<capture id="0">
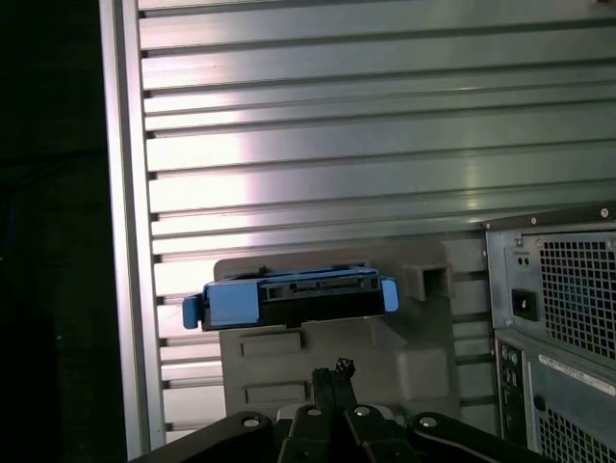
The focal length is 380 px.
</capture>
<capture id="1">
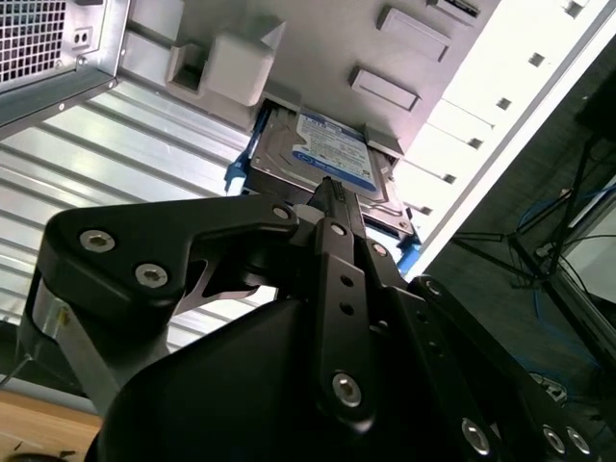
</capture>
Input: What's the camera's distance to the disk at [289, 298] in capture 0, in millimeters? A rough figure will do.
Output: ~208 mm.
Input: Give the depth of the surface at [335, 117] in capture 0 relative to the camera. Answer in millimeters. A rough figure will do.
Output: ~366 mm.
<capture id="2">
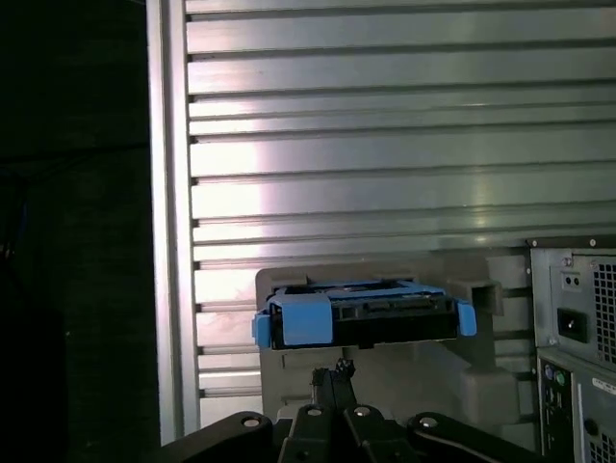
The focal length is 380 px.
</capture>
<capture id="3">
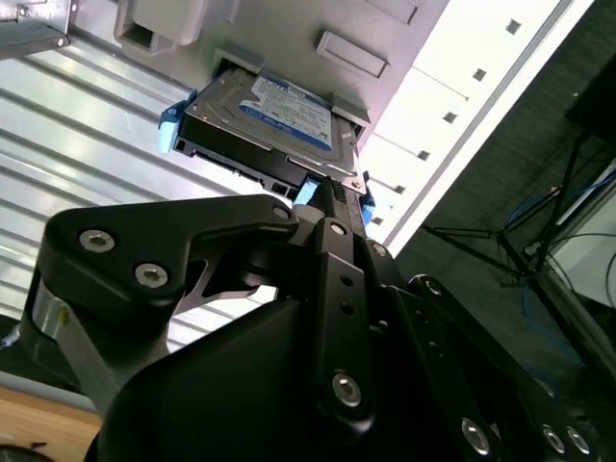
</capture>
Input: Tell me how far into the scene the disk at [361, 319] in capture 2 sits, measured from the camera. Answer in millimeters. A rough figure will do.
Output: ~204 mm.
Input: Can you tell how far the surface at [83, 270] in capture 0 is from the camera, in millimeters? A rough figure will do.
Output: ~1154 mm.
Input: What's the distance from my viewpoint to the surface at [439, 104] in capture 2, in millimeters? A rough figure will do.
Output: ~363 mm.
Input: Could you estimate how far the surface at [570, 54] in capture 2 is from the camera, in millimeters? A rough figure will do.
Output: ~365 mm.
